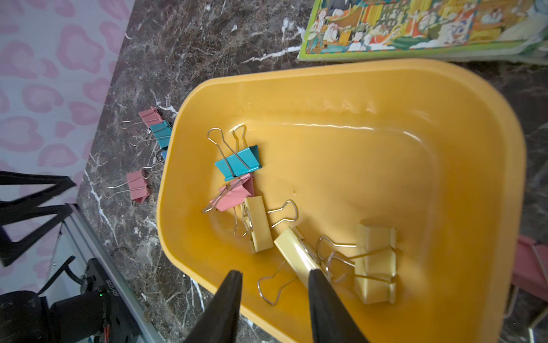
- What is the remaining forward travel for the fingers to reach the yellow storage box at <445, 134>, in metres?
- Looks like 0.060 metres.
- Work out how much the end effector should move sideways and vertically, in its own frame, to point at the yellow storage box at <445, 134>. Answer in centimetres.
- You'd move 11.2 centimetres to the right and 5.3 centimetres up.
